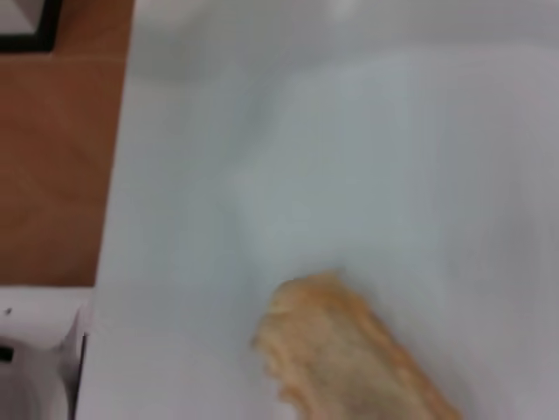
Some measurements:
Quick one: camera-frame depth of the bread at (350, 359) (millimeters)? 257 mm.
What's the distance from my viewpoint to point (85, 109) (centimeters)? 125.6 cm.
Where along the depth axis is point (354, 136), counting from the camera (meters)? 0.323 m.
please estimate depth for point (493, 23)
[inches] 13.8 in.
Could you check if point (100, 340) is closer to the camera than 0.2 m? Nope.
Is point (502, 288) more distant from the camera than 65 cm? Nope.
